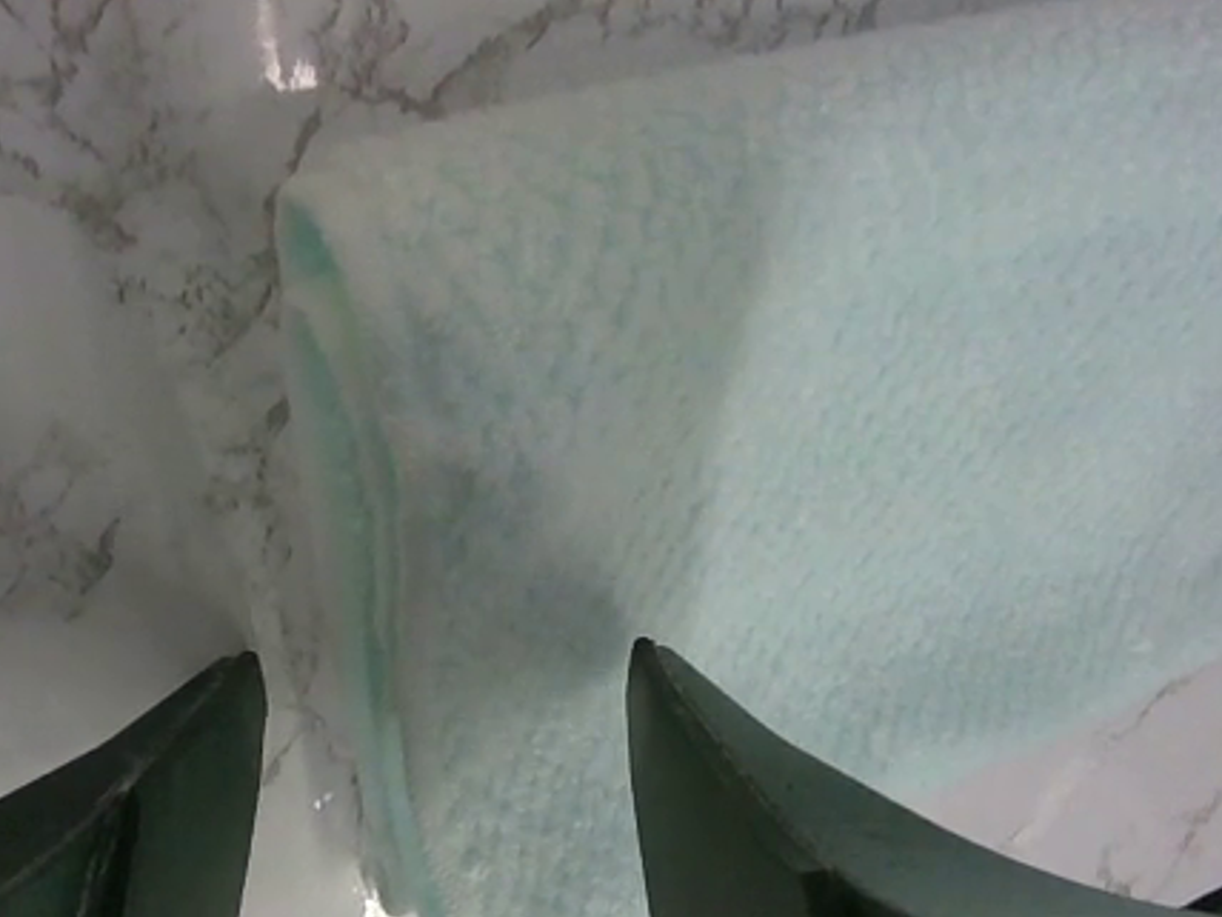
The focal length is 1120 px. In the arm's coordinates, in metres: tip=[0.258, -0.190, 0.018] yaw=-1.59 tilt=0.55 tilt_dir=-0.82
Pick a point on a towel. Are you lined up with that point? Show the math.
Towel: at (895, 375)
Where the gripper would land: (438, 678)
Error right in the picture ≈ 0.063 m
Error up in the picture ≈ 0.035 m
Picture right, in the arm's axes = (cos(yaw), sin(yaw)) = (cos(-1.59), sin(-1.59)) = (-0.019, -1.000)
Picture up, in the arm's axes = (-sin(yaw), cos(yaw)) = (1.000, -0.019)
Move = error right × picture right + error up × picture up = 0.063 × (-0.019, -1.000) + 0.035 × (1.000, -0.019) = (0.034, -0.064) m
Target = tip + move = (0.258, -0.190) + (0.034, -0.064) = (0.292, -0.254) m
Length of the move = √(0.034² + (-0.064)²) = 0.072 m
Lined up (within 0.02 m)? 0.072 ≥ 0.02, so no
